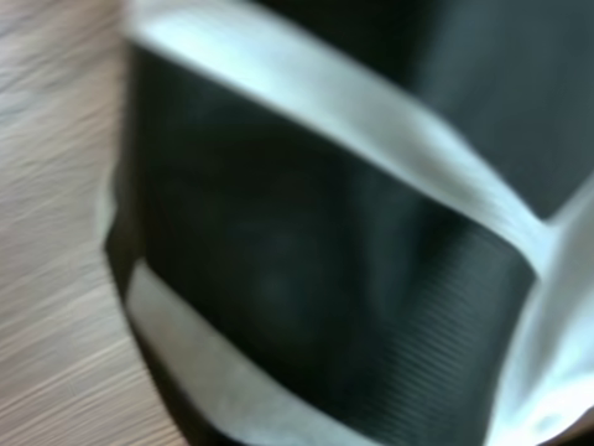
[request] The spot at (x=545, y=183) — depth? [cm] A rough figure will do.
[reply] 13 cm.
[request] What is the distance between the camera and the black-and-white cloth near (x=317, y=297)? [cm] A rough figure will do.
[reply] 11 cm.
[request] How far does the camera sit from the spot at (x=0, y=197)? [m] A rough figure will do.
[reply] 0.09 m.
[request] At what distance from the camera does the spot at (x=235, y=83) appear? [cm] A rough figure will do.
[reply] 9 cm.
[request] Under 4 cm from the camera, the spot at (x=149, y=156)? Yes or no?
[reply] No.
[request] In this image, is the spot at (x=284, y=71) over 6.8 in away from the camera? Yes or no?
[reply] No.
